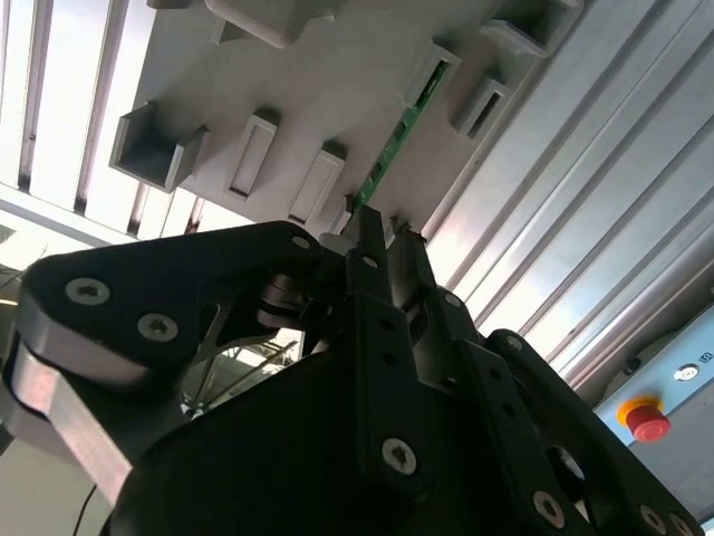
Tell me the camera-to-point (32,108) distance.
approximately 0.289 metres

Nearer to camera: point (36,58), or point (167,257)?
point (167,257)

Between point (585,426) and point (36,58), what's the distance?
approximately 0.345 metres

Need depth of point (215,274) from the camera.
approximately 0.091 metres

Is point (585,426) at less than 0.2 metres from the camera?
yes

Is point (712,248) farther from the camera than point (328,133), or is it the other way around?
point (712,248)

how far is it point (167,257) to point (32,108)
approximately 0.285 metres

